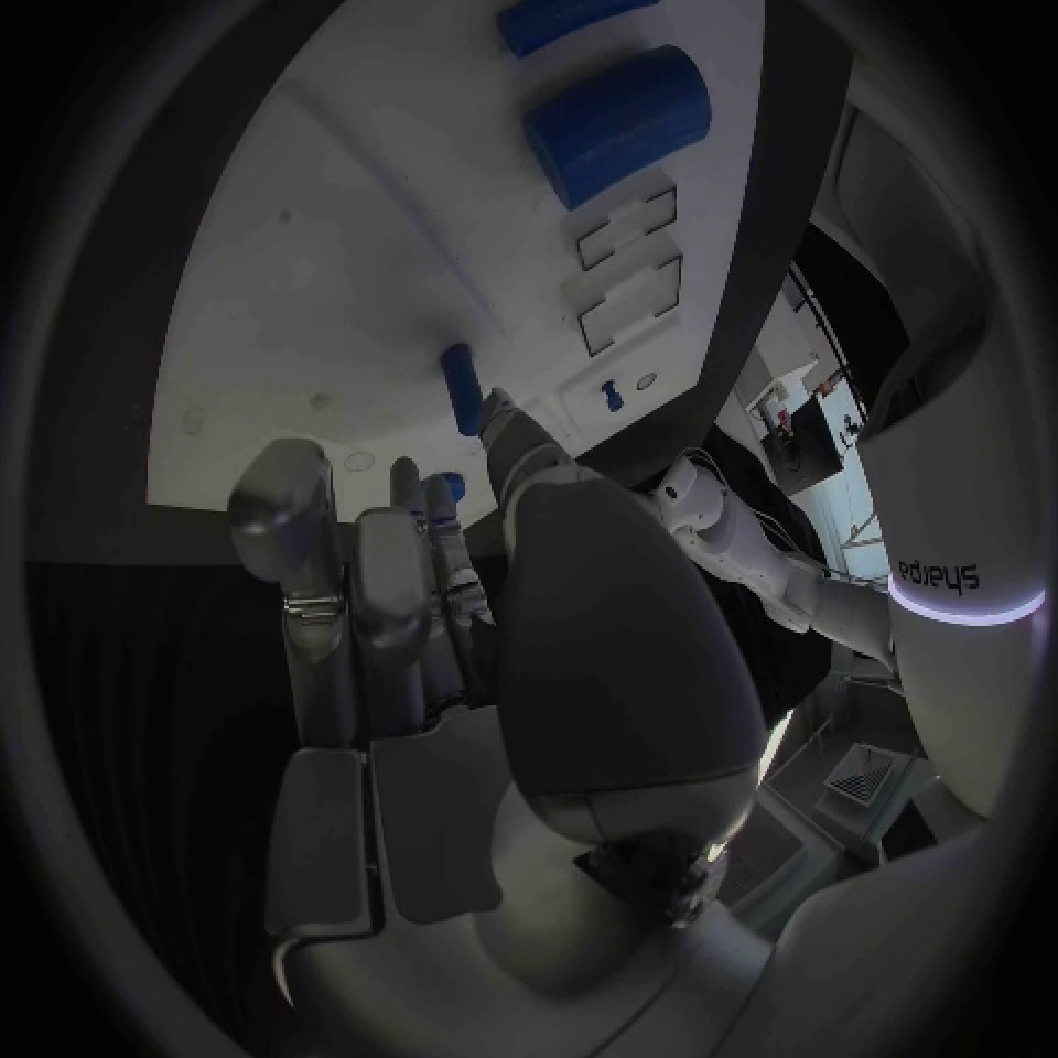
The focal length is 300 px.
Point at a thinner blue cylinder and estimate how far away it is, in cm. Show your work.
Location: (463, 391)
Edges: (453, 347), (475, 435)
Apparent span = √((475 - 453)² + (435 - 347)²) = 91 px
True span ≈ 4.0 cm
Distance from the camera = focal length · true span / apparent span = 300 · 4.0 / 91 = 13.2 cm
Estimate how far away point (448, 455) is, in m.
0.25
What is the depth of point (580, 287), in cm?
13.4
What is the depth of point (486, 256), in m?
0.11
